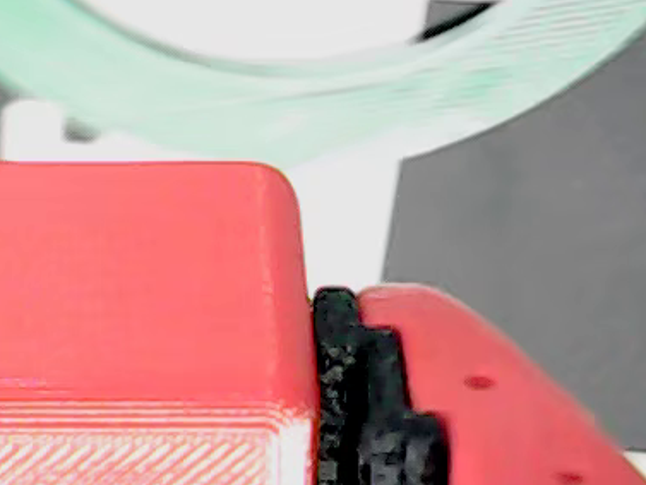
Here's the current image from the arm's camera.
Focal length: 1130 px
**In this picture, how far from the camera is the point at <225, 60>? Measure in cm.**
~11.7 cm.

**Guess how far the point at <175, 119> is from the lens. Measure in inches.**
~4.7 in.

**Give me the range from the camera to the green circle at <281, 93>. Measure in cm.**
~11.9 cm.

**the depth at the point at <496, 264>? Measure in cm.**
~12.7 cm.

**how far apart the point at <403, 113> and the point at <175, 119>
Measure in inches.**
~0.9 in.

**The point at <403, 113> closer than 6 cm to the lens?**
Nope.

